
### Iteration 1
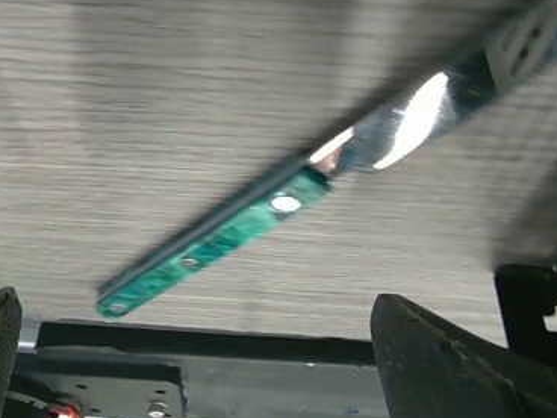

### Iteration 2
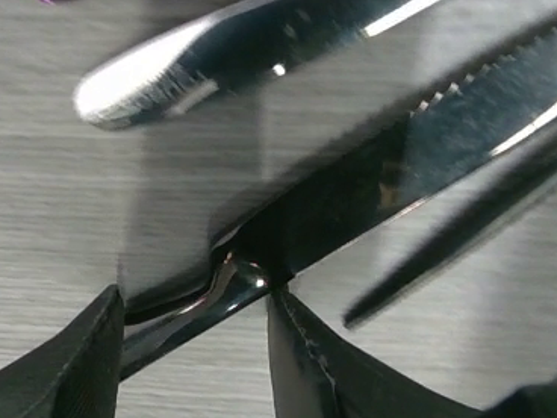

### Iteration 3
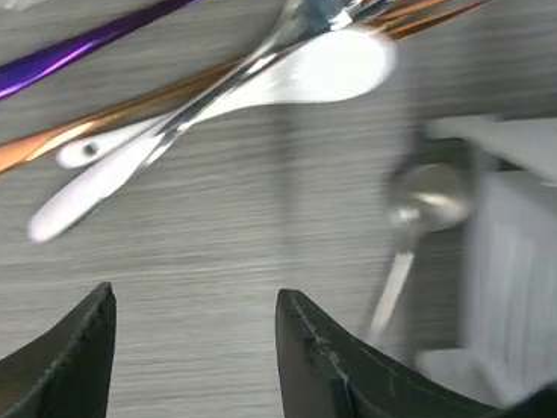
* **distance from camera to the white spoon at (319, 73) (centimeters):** 22
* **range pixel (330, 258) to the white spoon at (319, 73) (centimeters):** 7
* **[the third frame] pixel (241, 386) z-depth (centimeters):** 26
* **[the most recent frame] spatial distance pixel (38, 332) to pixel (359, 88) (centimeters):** 17
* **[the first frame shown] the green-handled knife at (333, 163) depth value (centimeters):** 16
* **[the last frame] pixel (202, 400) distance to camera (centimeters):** 26
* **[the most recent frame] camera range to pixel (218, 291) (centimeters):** 25
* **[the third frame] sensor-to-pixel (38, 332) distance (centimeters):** 25
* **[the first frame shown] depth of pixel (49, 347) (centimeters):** 26
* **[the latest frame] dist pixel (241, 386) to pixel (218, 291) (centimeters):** 5
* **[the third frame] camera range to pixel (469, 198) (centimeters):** 23
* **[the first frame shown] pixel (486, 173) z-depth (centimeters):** 17
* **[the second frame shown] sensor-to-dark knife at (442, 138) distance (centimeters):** 12
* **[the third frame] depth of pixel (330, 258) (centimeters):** 25
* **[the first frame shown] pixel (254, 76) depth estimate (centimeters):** 14
